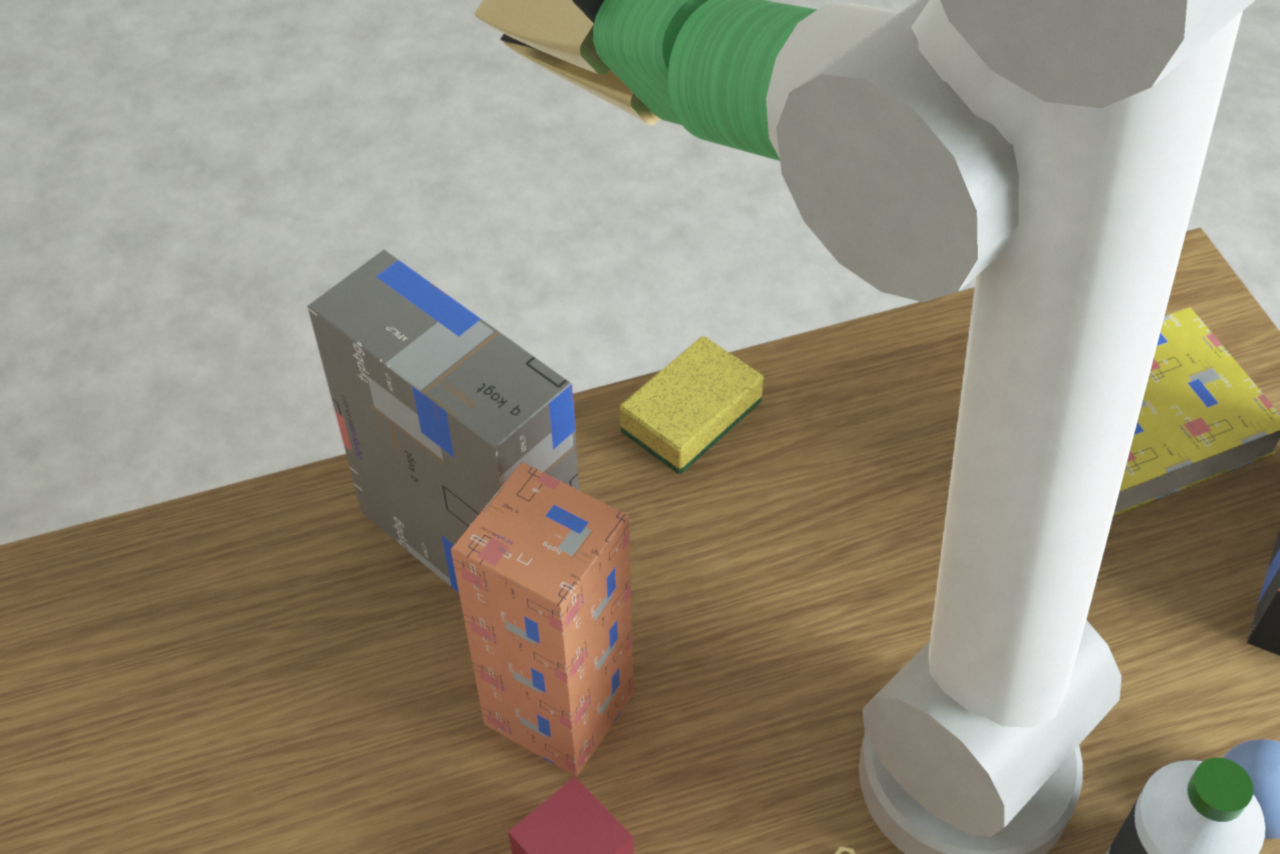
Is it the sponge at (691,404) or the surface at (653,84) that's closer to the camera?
the surface at (653,84)
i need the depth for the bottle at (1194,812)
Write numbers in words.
eight hundred twenty-eight millimetres
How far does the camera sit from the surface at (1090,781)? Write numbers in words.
nine hundred sixty-two millimetres
